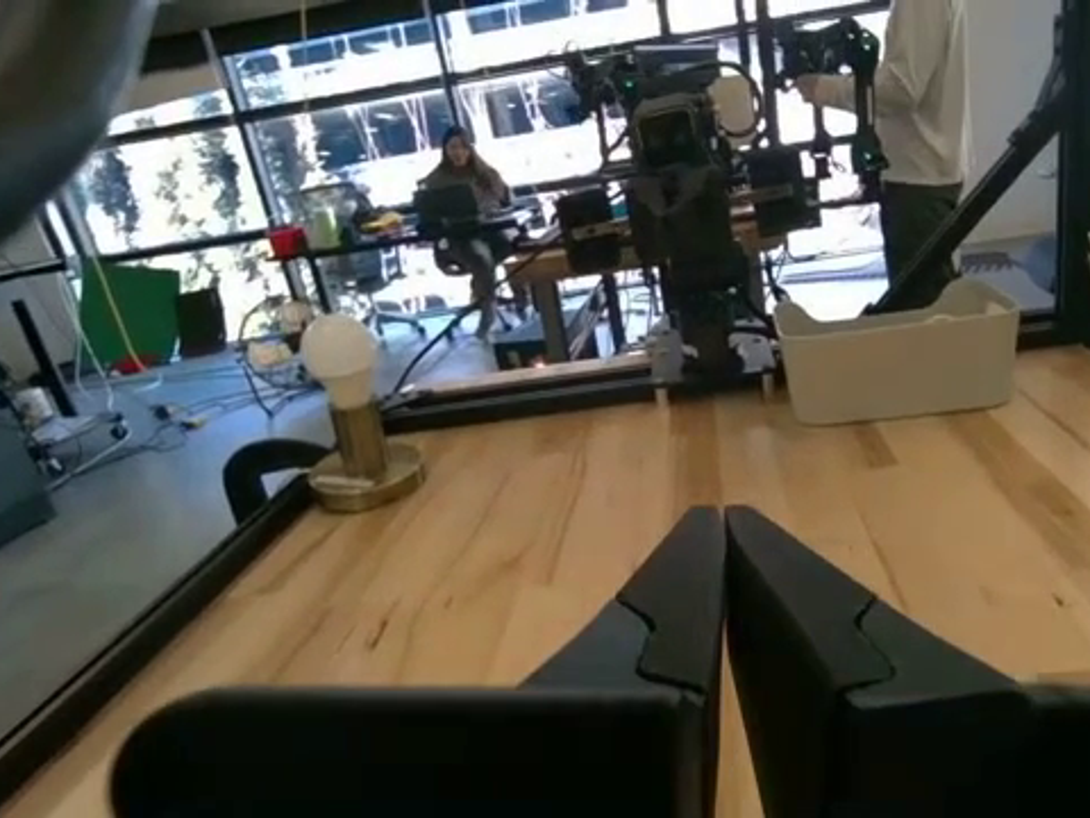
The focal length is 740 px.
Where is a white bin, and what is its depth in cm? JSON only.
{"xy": [920, 362], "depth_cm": 59.7}
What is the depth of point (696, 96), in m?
0.556
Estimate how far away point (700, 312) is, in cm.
73.5
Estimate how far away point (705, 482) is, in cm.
56.7
